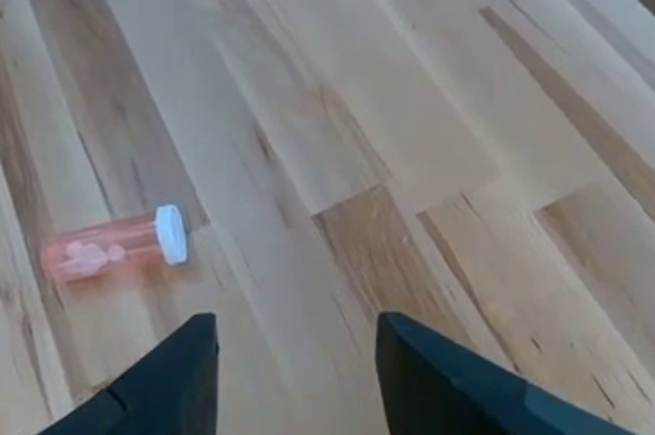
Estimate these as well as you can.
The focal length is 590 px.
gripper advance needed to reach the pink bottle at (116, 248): 16.3 centimeters.
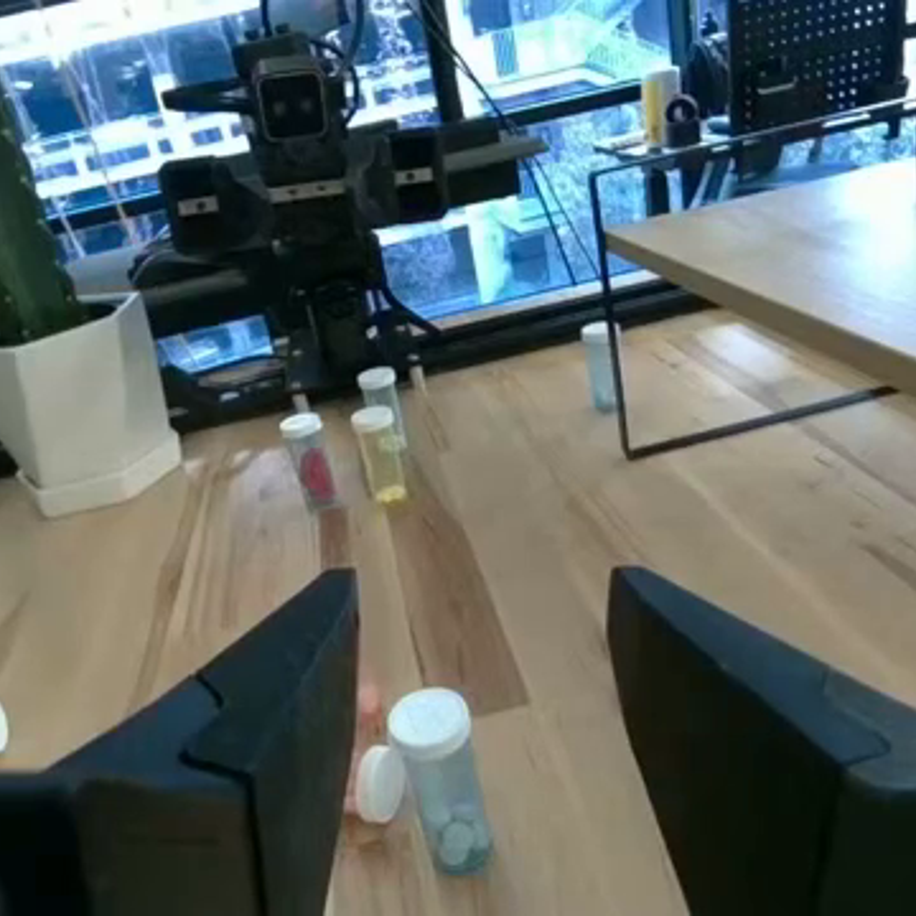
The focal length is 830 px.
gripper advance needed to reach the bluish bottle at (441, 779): 11.2 centimeters.
